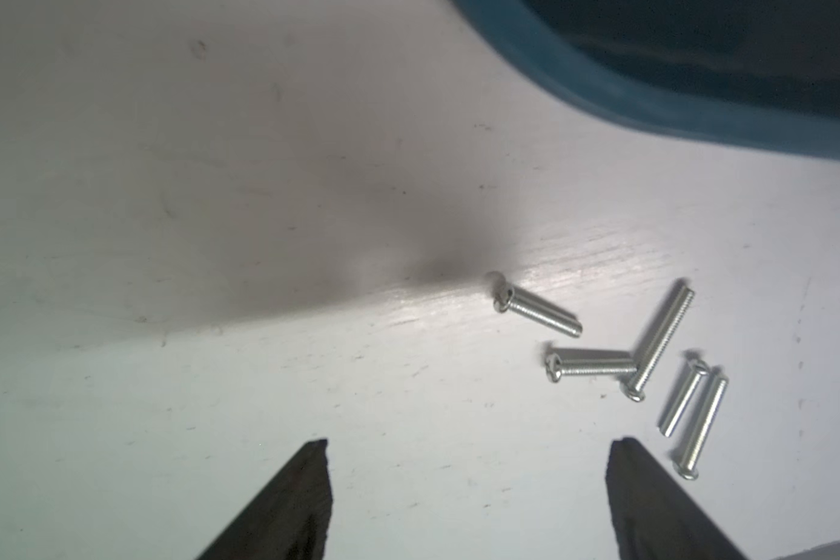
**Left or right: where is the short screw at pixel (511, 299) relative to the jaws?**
Right.

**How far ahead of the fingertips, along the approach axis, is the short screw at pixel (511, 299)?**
48 millimetres.

